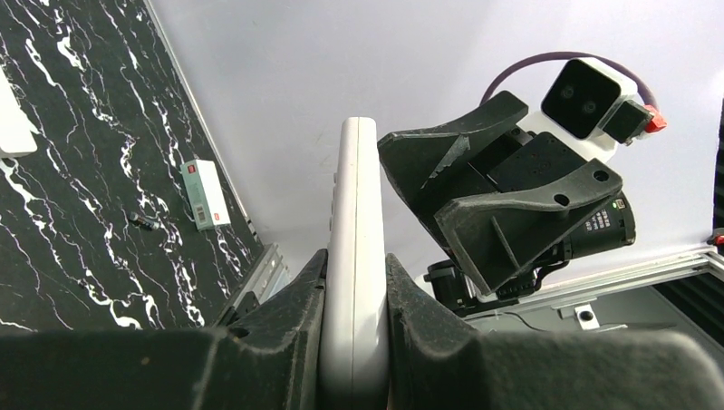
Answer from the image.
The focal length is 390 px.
> Please report the distance between the lens and the spot at pixel (130,71). Report lengths in mm. Answer in a sentence.
The distance from the camera to the spot at pixel (130,71) is 590 mm.
> Seen from the camera, which is farther off, the spot at pixel (11,192) or the spot at pixel (62,115)? Answer in a sentence.
Of the spot at pixel (11,192) and the spot at pixel (62,115), the one farther from the camera is the spot at pixel (62,115).
> How do the spot at pixel (514,250) and the spot at pixel (120,6) compare, which is closer to the camera? Answer in a sentence.
From the camera's viewpoint, the closer of the spot at pixel (514,250) and the spot at pixel (120,6) is the spot at pixel (514,250).
> Tell me the distance from the camera to the spot at pixel (198,318). Report lengths in mm. Answer in a sentence.
From the viewpoint of this photo, the spot at pixel (198,318) is 576 mm away.
> i need the depth for the spot at pixel (20,177)
Report lengths in mm. Answer in a sentence.
The spot at pixel (20,177) has a depth from the camera of 378 mm.
> What's the 3D distance the spot at pixel (130,71) to the spot at pixel (62,115)? Report lengths in mm. Answer in a sentence.
The spot at pixel (130,71) and the spot at pixel (62,115) sit about 174 mm from each other.
